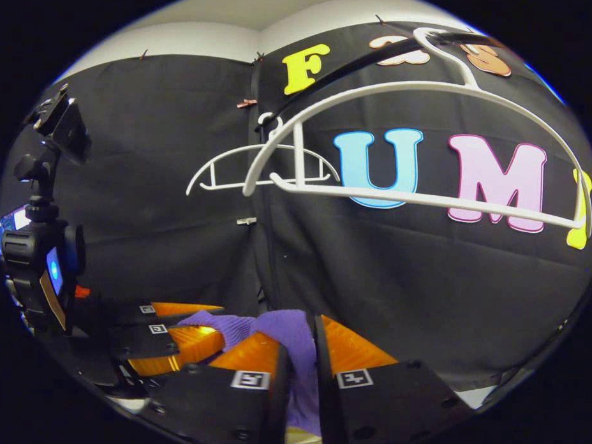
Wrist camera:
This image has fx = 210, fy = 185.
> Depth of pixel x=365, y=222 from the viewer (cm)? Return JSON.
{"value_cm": 62.0}
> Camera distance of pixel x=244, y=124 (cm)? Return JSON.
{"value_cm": 88.4}
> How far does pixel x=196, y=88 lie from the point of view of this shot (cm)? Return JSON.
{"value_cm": 72.9}
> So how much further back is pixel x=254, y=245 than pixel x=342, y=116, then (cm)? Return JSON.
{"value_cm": 33.6}
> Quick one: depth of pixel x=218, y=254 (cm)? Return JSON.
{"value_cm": 87.6}
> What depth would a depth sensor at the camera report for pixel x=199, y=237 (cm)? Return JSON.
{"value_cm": 82.1}
